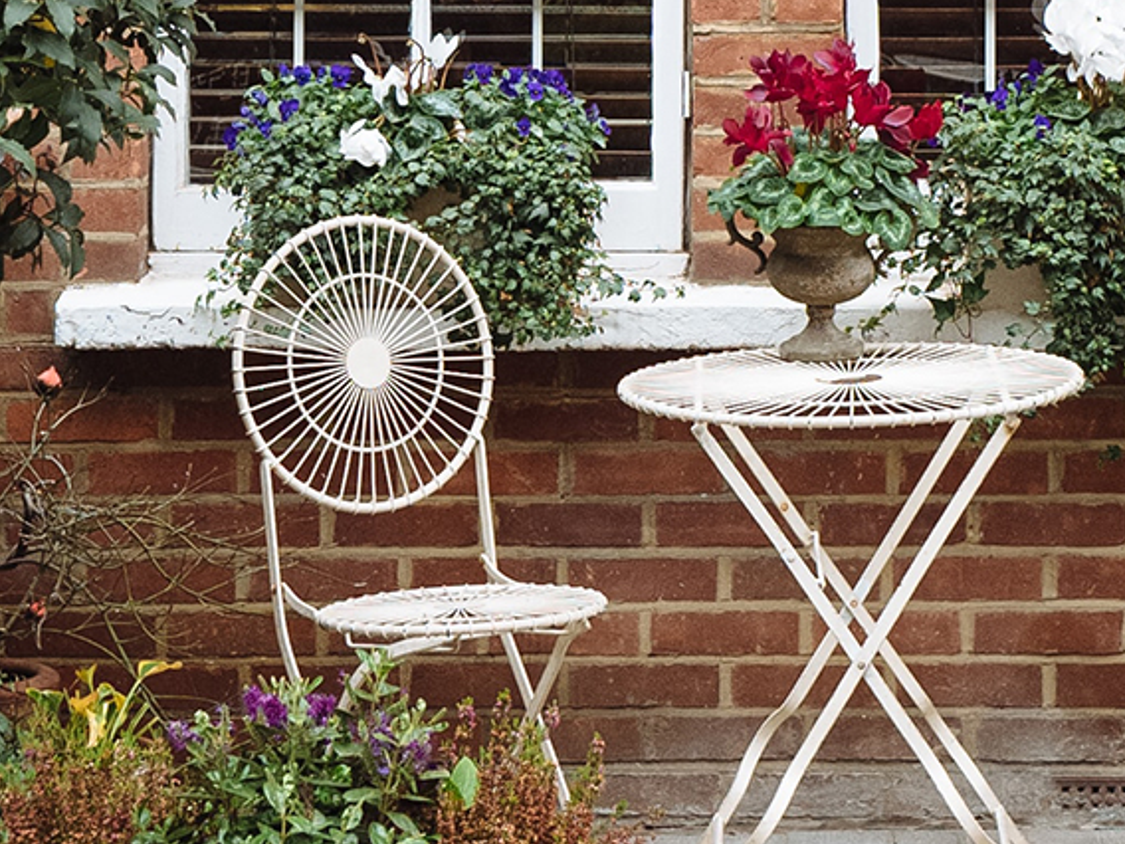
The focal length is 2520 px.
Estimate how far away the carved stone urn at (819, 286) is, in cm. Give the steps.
Opposite edges: (819, 227), (819, 361)
Actual size ≈ 22.1 cm
Apparent size = 361 − 227 = 134 px
Depth = focal length × actual size ÷ apparent size = 2520 × 22.1 ÷ 134 = 415.6 cm
